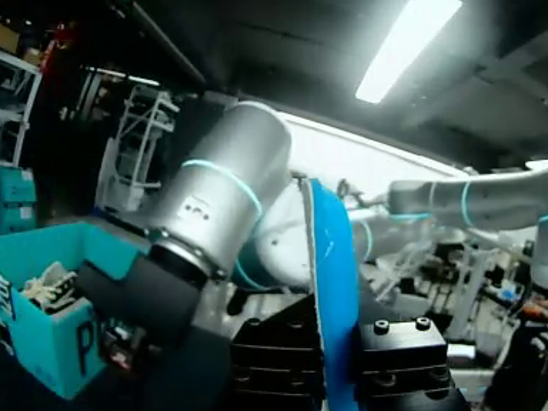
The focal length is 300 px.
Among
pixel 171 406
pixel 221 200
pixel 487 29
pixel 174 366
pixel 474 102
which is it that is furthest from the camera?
pixel 474 102

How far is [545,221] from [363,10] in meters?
2.777

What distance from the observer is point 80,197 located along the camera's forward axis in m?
3.431

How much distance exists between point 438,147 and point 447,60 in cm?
215.6

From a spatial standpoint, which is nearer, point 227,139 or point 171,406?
point 227,139

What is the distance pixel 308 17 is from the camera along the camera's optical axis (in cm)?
275.5

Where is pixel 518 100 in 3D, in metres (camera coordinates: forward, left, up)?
(2.415, -2.705, 1.182)

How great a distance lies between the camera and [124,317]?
7.94 inches

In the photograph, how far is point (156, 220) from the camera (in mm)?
249

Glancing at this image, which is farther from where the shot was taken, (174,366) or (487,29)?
(487,29)

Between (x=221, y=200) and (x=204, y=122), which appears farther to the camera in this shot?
(x=204, y=122)

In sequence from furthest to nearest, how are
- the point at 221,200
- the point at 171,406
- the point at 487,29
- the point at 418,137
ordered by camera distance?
the point at 418,137 → the point at 487,29 → the point at 171,406 → the point at 221,200

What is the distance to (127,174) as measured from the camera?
12.755 ft

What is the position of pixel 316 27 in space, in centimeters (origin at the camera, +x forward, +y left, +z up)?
(288.7, -38.5, 194.7)

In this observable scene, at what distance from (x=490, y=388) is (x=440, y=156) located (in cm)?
383.2

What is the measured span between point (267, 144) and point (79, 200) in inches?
160.33

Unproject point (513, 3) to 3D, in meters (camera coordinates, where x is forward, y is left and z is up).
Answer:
(1.303, -1.666, 1.501)

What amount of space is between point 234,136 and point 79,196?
4060 mm

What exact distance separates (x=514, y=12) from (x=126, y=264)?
2.755m

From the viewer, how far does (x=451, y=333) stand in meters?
1.709

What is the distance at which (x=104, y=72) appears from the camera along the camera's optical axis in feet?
12.213

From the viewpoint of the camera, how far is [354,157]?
15.201 ft

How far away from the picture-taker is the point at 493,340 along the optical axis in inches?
74.22
